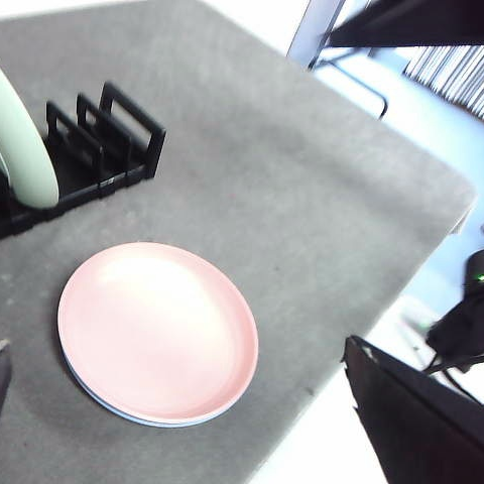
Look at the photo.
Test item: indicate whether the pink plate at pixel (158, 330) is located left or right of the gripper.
Left
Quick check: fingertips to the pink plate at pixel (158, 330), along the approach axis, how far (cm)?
About 30.5 centimeters
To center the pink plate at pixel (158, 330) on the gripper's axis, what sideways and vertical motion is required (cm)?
Left: 2.2 centimeters / down: 17.9 centimeters
